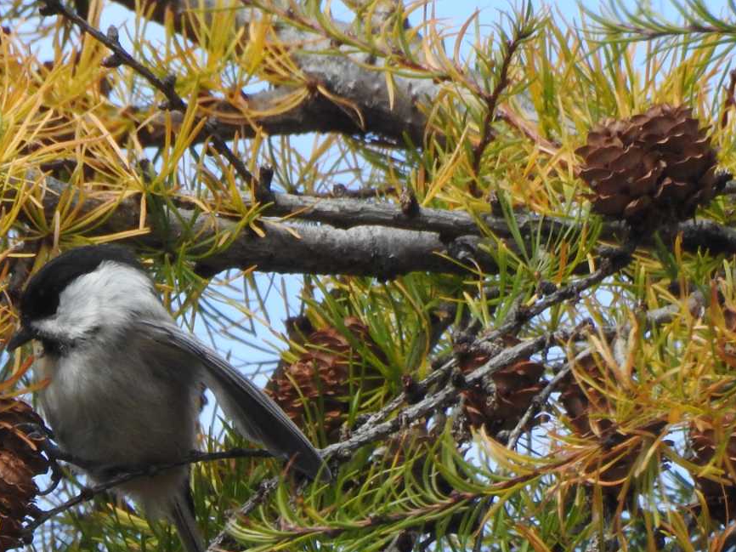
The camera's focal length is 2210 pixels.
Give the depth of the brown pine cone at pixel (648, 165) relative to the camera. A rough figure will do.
54 centimetres
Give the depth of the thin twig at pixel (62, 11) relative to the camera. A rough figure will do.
57 centimetres
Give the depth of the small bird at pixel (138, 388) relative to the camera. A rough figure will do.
73 centimetres
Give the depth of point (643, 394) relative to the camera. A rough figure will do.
49 centimetres
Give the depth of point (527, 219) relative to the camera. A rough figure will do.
58 centimetres
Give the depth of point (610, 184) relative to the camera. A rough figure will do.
55 centimetres
